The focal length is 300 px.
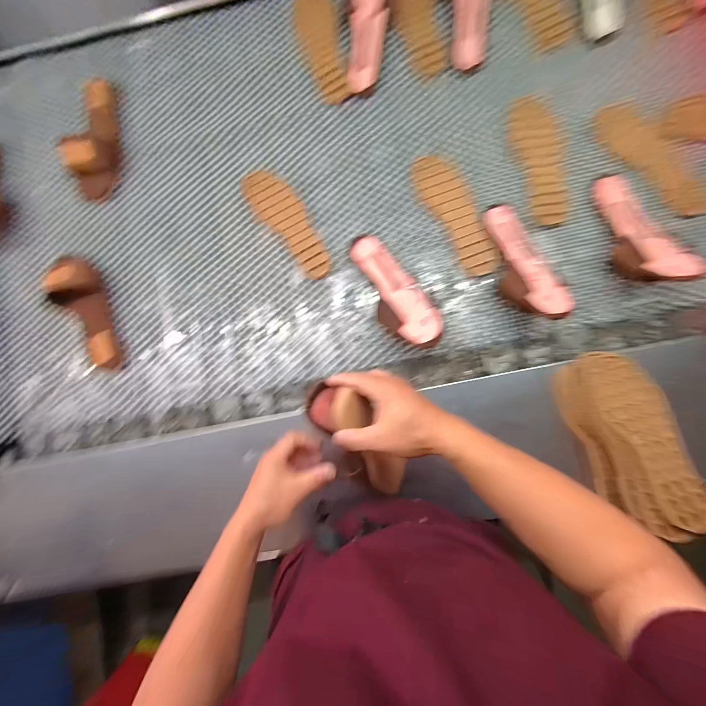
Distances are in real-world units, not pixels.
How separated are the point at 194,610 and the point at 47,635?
111.0 centimetres

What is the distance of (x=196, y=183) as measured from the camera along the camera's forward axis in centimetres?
63.1

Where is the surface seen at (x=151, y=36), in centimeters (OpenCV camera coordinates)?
(-45.0, -70.9, 66.9)

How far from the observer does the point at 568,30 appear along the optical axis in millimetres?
573

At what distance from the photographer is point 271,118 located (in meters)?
0.624

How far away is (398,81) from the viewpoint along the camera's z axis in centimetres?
59.2

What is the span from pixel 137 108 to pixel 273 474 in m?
0.830

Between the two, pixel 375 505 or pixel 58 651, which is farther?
pixel 58 651

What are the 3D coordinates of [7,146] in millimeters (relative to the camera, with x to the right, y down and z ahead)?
(-755, -452, 653)

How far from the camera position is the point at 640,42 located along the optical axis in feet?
1.843

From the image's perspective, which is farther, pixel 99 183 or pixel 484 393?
pixel 99 183

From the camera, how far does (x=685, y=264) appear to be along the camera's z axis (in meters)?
0.457

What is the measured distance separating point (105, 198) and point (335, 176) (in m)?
0.491

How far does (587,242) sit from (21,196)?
1.174 meters

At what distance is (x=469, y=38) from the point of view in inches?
22.56

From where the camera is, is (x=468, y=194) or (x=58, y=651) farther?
(x=58, y=651)

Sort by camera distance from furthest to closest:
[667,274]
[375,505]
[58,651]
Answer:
1. [58,651]
2. [667,274]
3. [375,505]

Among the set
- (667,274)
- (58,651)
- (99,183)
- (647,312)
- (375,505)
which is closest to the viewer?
(375,505)

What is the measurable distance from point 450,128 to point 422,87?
97mm

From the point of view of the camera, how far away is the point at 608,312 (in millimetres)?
560

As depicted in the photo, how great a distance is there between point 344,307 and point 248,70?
0.560 m

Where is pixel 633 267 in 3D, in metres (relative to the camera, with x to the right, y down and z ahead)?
(0.477, -0.145, 0.509)

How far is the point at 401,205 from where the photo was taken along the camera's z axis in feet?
1.913
